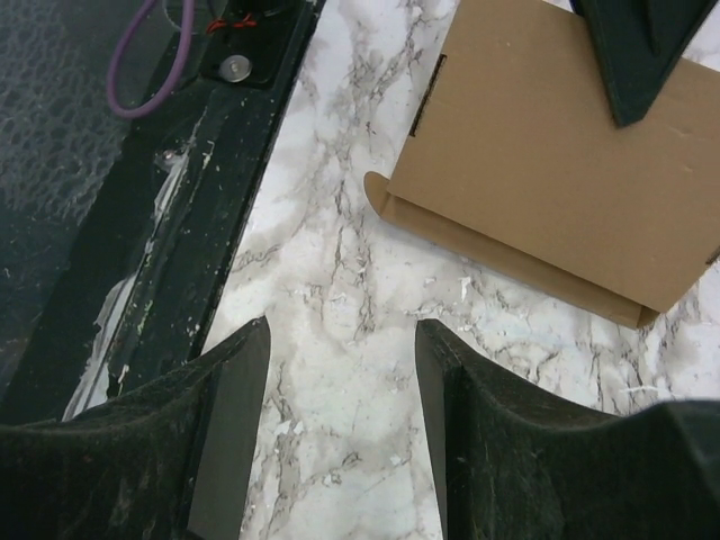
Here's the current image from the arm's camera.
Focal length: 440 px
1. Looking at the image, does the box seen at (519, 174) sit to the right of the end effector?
Yes.
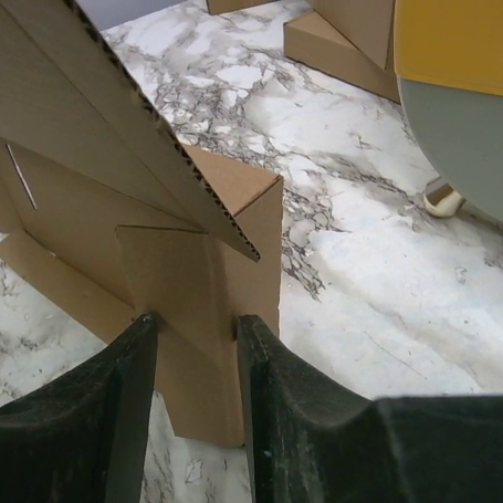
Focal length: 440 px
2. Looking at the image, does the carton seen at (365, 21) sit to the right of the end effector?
Yes.
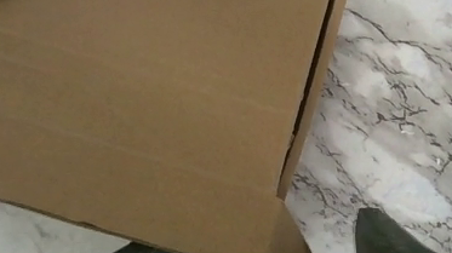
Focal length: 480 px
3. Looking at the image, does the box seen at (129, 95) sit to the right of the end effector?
No.
